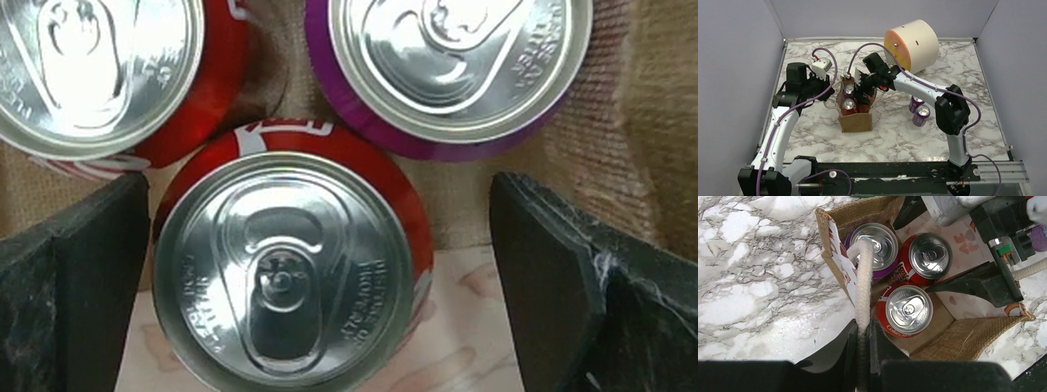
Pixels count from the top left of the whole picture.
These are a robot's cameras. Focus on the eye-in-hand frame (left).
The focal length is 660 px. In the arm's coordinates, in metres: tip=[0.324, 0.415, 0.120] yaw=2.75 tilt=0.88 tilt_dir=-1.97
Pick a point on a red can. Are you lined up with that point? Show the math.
Red can: at (286, 276)
Where the gripper would land if lowered vertically: (319, 184)
Gap right in the picture ≈ -0.006 m
Gap up in the picture ≈ -0.017 m
Picture right, in the arm's axes = (cos(yaw), sin(yaw)) = (cos(2.75), sin(2.75)) = (-0.924, 0.382)
Picture up, in the arm's axes = (-sin(yaw), cos(yaw)) = (-0.382, -0.924)
Move = gap right × picture right + gap up × picture up = -0.006 × (-0.924, 0.382) + (-0.017) × (-0.382, -0.924) = (0.012, 0.013) m
Target = tip + move = (0.324, 0.415) + (0.012, 0.013) = (0.336, 0.428) m
Length of the move = √(0.012² + 0.013²) = 0.018 m
Lined up (within 0.02 m)? 0.018 < 0.02, so yes
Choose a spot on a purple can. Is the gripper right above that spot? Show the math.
Purple can: at (456, 18)
Where the gripper would land if lowered vertically: (319, 184)
Gap right in the picture ≈ 0.029 m
Gap up in the picture ≈ 0.036 m
Picture right, in the arm's axes = (cos(yaw), sin(yaw)) = (cos(2.75), sin(2.75)) = (-0.924, 0.382)
Picture up, in the arm's axes = (-sin(yaw), cos(yaw)) = (-0.382, -0.924)
Move = gap right × picture right + gap up × picture up = 0.029 × (-0.924, 0.382) + 0.036 × (-0.382, -0.924) = (-0.041, -0.022) m
Target = tip + move = (0.324, 0.415) + (-0.041, -0.022) = (0.283, 0.393) m
Length of the move = √((-0.041)² + (-0.022)²) = 0.047 m
Lined up (within 0.02 m)? 0.047 ≥ 0.02, so no
